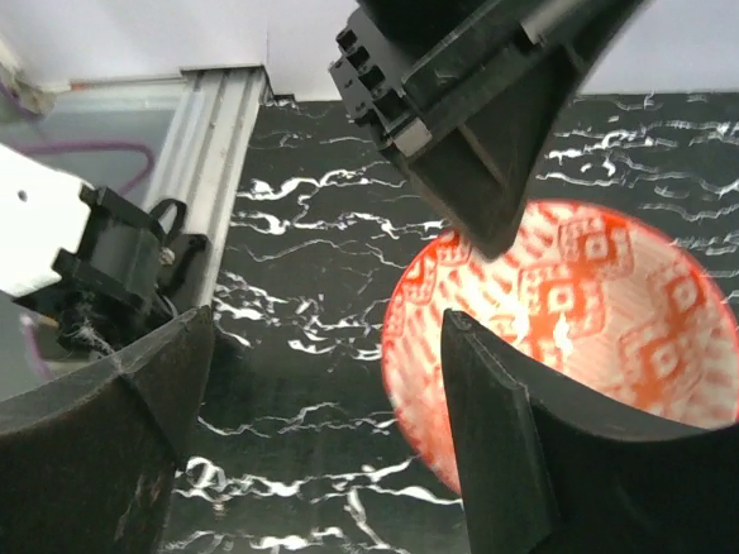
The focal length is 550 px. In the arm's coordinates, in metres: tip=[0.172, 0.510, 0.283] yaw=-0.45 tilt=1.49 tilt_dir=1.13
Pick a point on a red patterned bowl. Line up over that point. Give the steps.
Red patterned bowl: pixel (597, 297)
Spot straight below the gripper: (383, 509)
Gap right in the picture: about 0.099 m
Gap up in the picture: about 0.039 m
Picture right, in the arm's axes = (cos(yaw), sin(yaw)) = (cos(-0.45), sin(-0.45)) = (0.900, -0.435)
Picture up, in the arm's axes = (-sin(yaw), cos(yaw)) = (0.435, 0.900)
Move = gap right * picture right + gap up * picture up = 0.099 * (0.900, -0.435) + 0.039 * (0.435, 0.900) = (0.106, -0.008) m
Goal = tip + move = (0.172, 0.510) + (0.106, -0.008) = (0.278, 0.502) m
Distance to move = sqrt(0.106^2 + (-0.008)^2) = 0.106 m
Already lined up (within 0.02 m)? 0.106 >= 0.02, so no
